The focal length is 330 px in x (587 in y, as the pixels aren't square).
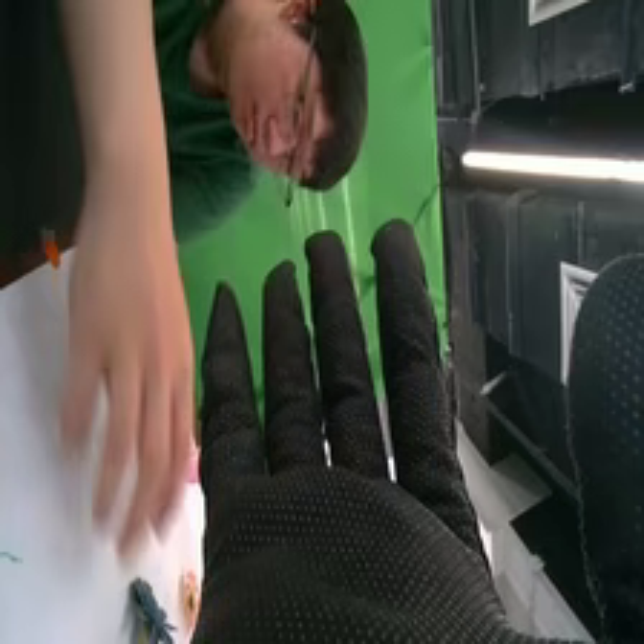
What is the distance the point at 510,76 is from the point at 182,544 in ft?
9.43

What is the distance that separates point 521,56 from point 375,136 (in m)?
1.48

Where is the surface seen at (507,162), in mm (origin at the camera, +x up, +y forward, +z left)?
(652, 2372, -1338)

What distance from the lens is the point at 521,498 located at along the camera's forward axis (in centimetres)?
347.2

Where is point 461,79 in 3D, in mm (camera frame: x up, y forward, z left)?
(1264, 3009, -1267)

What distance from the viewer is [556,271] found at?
2438 mm

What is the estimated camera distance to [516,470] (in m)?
3.72

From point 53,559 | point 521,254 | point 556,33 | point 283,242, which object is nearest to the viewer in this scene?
point 53,559

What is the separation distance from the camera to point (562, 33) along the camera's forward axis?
6.651 ft

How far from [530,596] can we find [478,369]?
1409 millimetres

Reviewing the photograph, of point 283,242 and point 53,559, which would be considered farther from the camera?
point 283,242

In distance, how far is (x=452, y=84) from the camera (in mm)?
3127

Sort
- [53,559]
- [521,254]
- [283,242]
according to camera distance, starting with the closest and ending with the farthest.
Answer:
[53,559], [283,242], [521,254]

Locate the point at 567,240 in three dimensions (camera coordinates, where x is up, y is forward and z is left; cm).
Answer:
(32.1, 229.5, -172.9)

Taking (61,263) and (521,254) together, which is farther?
(521,254)

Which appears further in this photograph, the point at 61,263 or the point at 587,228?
the point at 587,228

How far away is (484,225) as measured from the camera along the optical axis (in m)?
3.14

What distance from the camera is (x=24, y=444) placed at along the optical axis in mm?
193

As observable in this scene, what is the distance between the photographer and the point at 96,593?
0.23 metres

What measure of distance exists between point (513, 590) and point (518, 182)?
226.7cm

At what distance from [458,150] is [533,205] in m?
0.95

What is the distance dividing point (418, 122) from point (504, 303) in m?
1.92

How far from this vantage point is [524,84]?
236.3 cm
